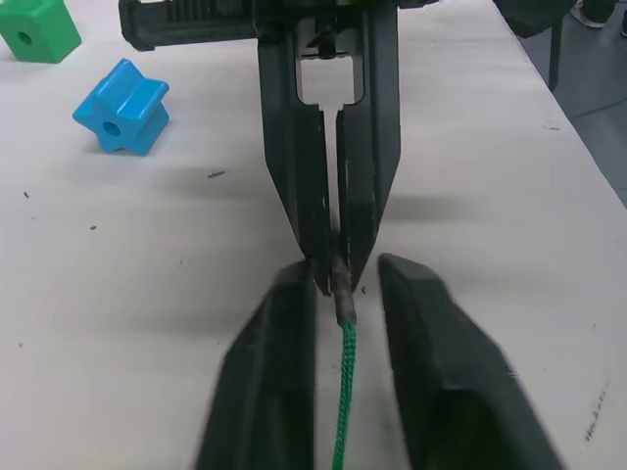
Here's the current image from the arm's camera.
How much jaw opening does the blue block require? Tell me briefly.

About 32 millimeters, judging by the image.

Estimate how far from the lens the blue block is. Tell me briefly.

Maybe 158 millimeters.

